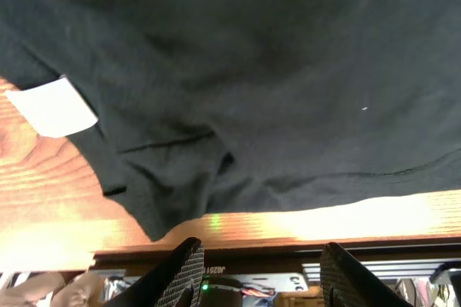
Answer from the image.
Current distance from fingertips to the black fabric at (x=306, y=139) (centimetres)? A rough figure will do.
7
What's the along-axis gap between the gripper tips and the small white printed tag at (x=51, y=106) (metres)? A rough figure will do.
0.07
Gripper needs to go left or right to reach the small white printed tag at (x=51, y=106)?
left
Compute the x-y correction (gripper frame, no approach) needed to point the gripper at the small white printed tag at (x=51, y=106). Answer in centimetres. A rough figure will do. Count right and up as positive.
(-11, 3)
